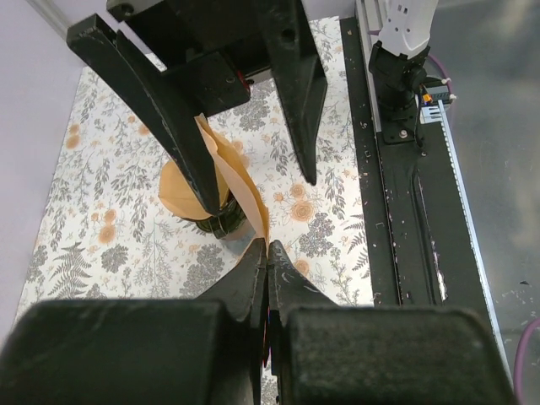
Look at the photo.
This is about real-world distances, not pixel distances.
The direct distance between the spot at pixel (453, 203) and the spot at pixel (321, 68) works out to 45 centimetres.
In the comparison between the spot at pixel (321, 68) and the spot at pixel (453, 203), the closer to the camera is the spot at pixel (321, 68).
Between the spot at pixel (64, 168) and the spot at pixel (467, 299), the more distant from the lens is the spot at pixel (64, 168).
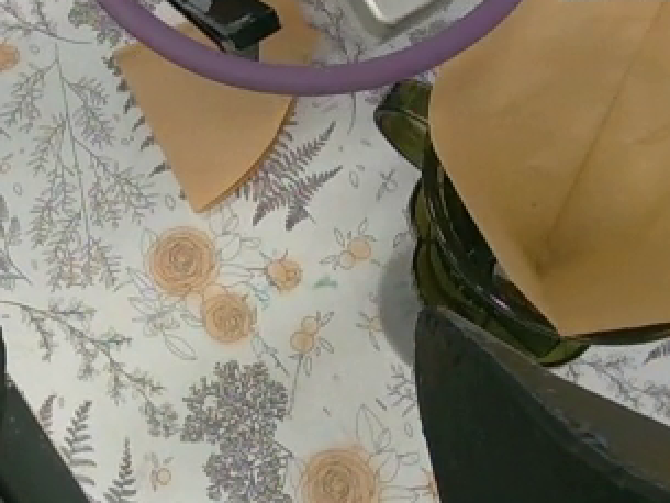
The direct distance between the spot at pixel (49, 354) and the spot at pixel (315, 172) works out to 18 centimetres.
In the comparison between the spot at pixel (466, 128) and the spot at pixel (49, 354), the closer to the camera is the spot at pixel (466, 128).
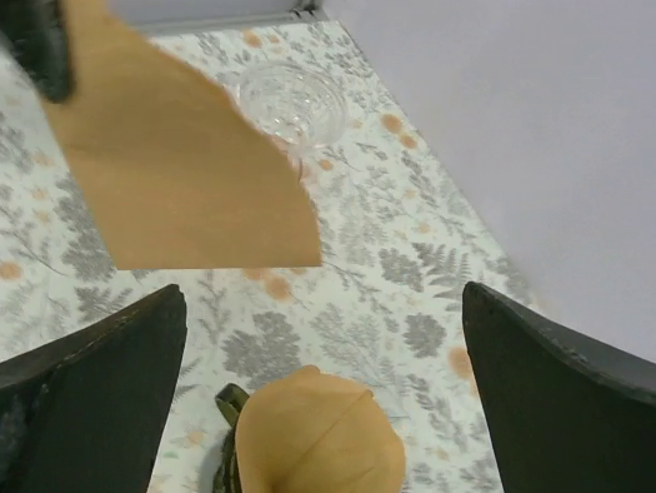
The direct distance between the spot at pixel (459, 441) and the spot at pixel (154, 215) works out to 51 centimetres.
In the comparison between the spot at pixel (459, 441) and the spot at pixel (337, 66), the closer to the camera is the spot at pixel (459, 441).
